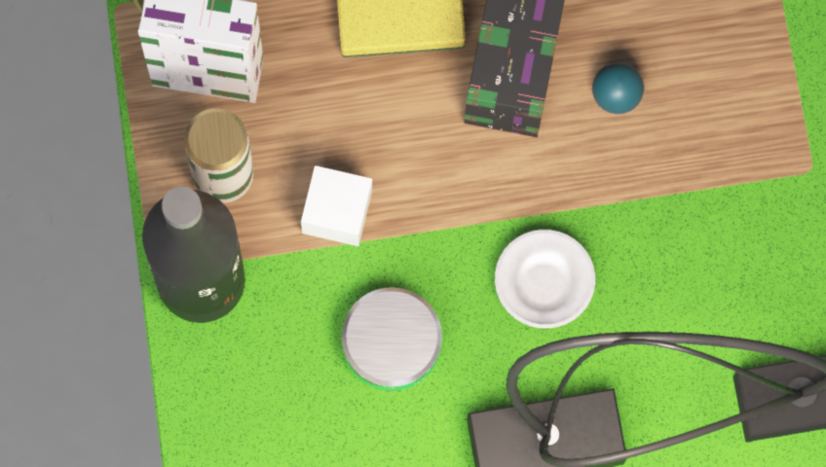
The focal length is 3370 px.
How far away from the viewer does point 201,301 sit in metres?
2.78

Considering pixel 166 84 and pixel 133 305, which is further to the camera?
pixel 133 305

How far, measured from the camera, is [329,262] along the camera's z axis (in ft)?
9.49

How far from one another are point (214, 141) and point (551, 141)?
1.039ft

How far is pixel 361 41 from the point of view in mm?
2906

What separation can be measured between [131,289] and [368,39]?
101.1 cm

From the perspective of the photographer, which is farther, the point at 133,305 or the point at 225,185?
the point at 133,305

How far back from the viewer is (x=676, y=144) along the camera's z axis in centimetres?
291.7

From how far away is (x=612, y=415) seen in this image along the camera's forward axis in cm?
282.2

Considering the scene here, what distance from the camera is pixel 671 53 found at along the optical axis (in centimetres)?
293.4

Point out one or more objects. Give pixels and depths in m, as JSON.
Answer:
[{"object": "bowl", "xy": [544, 278], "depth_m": 2.888}, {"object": "ball", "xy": [618, 88], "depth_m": 2.881}]

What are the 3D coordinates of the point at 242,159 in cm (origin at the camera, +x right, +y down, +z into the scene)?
(-14.1, -6.2, 278.1)

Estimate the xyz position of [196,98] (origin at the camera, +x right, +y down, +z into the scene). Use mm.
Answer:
(-188, -117, 2920)

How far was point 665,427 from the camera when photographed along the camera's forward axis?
2.87m

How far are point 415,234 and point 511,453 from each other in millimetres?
217

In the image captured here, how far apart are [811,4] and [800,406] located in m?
0.37

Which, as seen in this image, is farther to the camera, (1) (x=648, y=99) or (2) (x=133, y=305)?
(2) (x=133, y=305)

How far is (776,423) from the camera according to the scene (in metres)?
2.83
